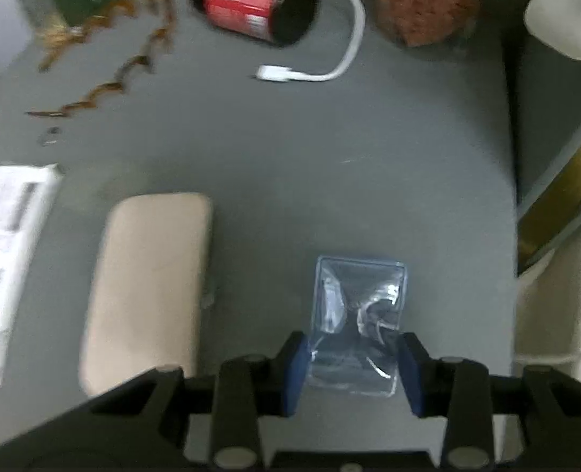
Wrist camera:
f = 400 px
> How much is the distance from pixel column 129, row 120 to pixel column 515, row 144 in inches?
9.4 inches.
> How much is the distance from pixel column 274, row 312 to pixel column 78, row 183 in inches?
6.0 inches.
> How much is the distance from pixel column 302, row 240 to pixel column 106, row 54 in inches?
9.6 inches.
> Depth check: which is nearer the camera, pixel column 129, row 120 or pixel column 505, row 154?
Pixel column 505, row 154.
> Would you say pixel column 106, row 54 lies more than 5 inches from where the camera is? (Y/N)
Y.
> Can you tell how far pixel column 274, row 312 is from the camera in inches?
6.7 inches.
